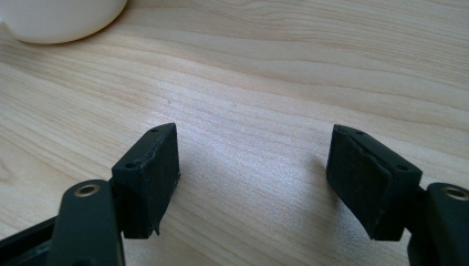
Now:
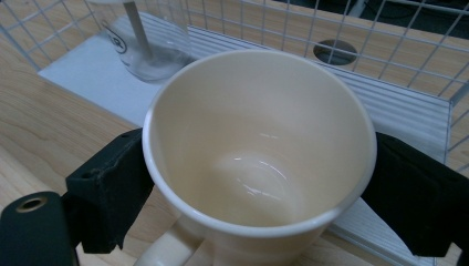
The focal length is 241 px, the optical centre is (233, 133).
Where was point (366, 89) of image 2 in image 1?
out of view
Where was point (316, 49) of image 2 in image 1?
out of view
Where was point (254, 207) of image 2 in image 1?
out of view
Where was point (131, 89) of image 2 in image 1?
out of view
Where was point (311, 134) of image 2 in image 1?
out of view
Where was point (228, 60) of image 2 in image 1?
out of view
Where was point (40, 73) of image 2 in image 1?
out of view
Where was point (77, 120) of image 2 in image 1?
out of view
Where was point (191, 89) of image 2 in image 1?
out of view
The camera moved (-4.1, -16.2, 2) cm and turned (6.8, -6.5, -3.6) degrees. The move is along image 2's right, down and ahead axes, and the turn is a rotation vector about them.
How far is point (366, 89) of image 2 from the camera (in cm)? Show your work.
Match in image 1: out of view, so can't triangulate
Depth ≈ 22.1 cm
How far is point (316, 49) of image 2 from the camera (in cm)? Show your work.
Match in image 1: out of view, so can't triangulate
Depth ≈ 28.3 cm
